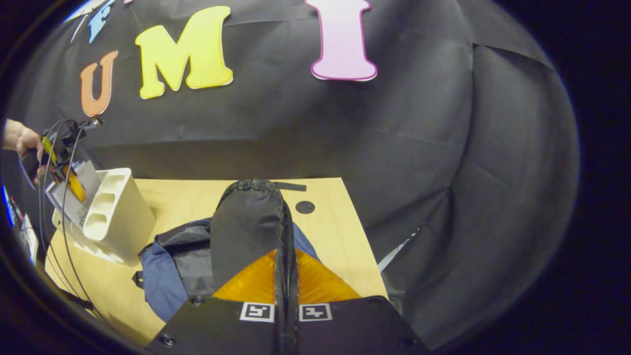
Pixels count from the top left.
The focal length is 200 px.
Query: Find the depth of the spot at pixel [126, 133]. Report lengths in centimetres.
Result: roughly 47.9 centimetres
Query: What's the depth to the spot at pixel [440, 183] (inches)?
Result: roughly 24.3 inches
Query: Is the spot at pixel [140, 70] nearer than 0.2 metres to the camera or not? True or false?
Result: false
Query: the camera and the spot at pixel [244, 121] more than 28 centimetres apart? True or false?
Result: true
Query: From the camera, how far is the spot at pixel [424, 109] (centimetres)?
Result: roughly 48.6 centimetres
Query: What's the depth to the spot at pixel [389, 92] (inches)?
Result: roughly 18.3 inches
